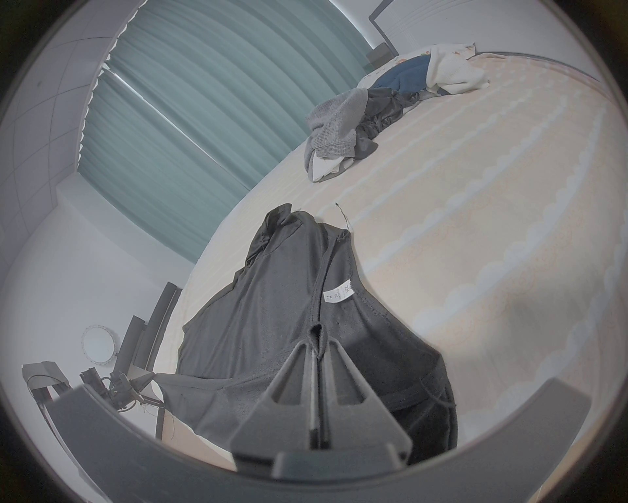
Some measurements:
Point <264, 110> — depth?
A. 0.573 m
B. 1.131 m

B

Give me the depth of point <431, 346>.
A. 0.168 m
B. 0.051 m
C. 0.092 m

C

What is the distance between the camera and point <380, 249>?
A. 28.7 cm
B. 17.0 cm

B

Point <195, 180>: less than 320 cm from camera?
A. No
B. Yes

B

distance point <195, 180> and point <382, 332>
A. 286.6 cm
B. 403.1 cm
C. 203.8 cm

C

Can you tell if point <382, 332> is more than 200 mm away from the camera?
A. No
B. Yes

A

